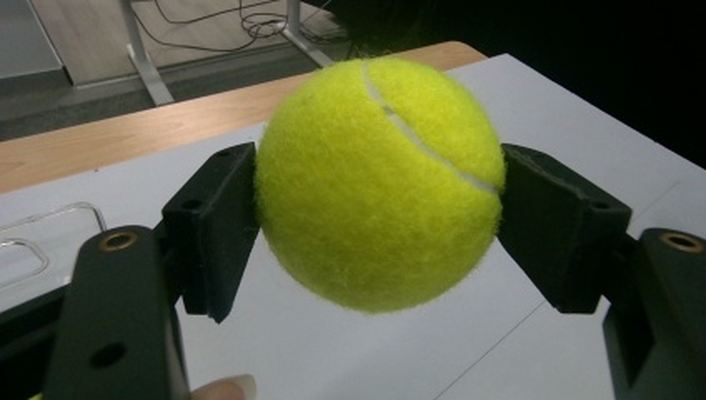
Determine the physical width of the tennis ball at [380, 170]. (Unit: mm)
Approx. 66 mm.

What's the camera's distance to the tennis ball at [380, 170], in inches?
Approx. 3.2 in.

